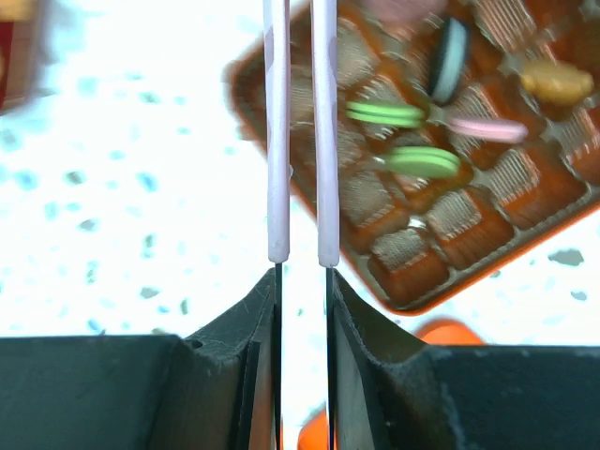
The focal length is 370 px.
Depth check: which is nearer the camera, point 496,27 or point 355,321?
point 355,321
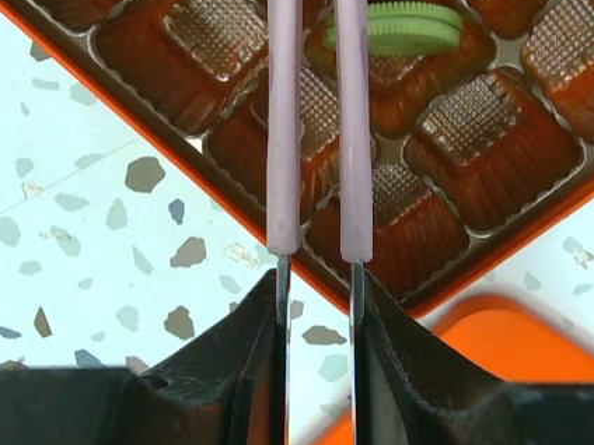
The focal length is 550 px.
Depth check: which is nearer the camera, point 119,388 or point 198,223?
point 119,388
